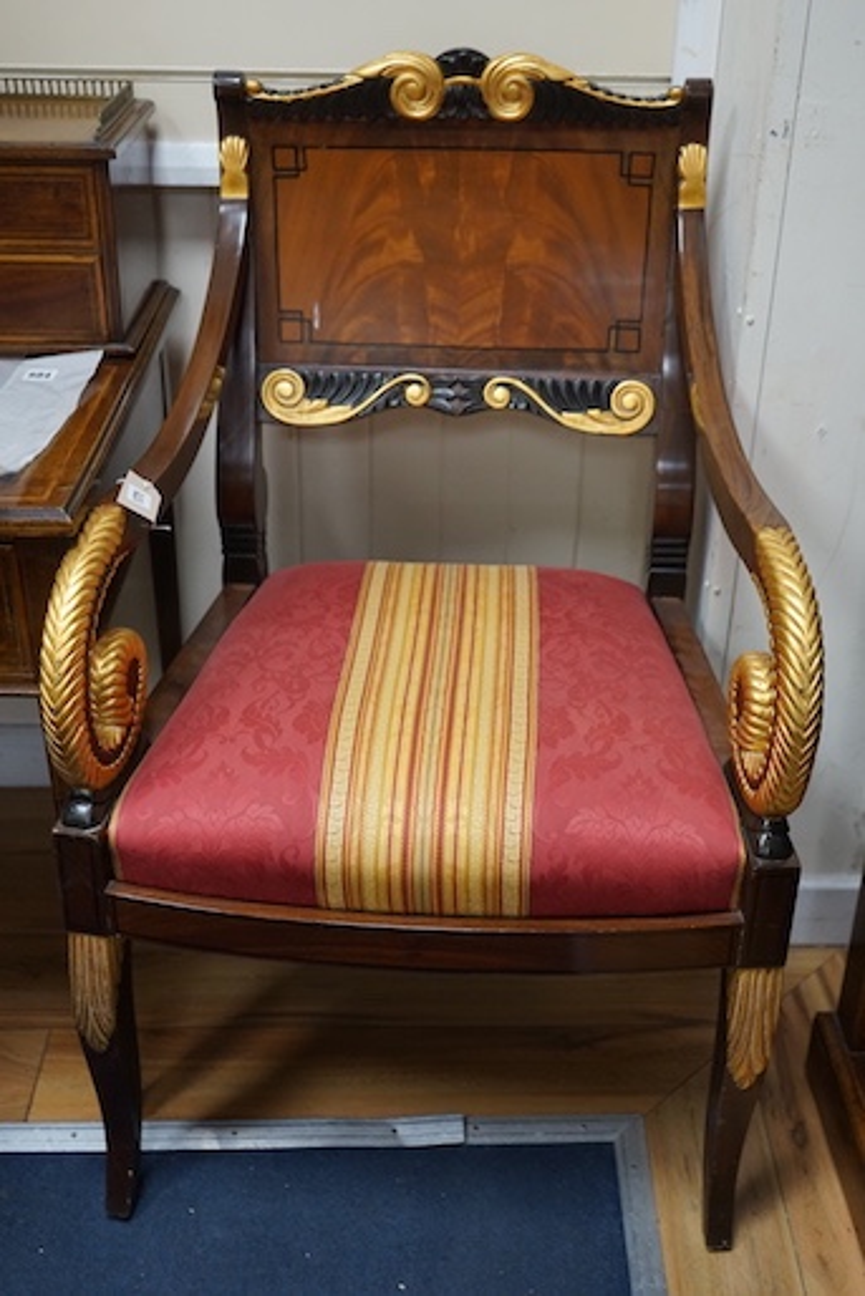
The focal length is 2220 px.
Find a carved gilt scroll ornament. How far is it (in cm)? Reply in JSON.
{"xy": [493, 86], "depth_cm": 226.7}
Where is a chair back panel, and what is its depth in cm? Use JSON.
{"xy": [460, 228], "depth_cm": 234.7}
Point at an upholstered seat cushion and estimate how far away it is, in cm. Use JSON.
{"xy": [435, 755], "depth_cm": 207.0}
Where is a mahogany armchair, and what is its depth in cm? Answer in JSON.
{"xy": [445, 666], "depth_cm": 220.5}
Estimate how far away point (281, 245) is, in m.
2.364
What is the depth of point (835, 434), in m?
2.390
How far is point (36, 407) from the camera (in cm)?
221.7
